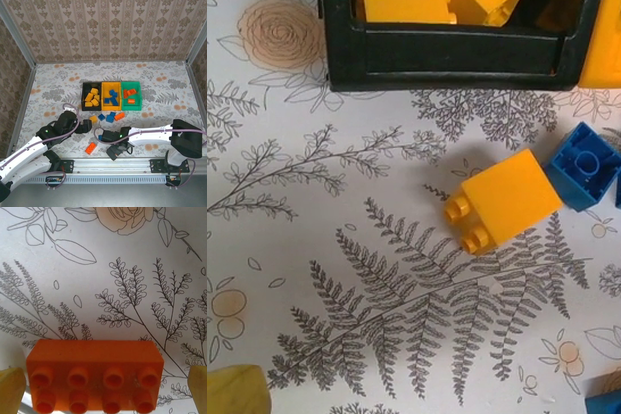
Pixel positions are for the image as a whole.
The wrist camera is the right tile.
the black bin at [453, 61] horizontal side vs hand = left
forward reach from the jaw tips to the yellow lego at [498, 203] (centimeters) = 10.7
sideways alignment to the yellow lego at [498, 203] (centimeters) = 0.6 right
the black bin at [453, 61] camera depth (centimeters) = 19.4
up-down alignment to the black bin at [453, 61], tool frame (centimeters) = 5.0 up
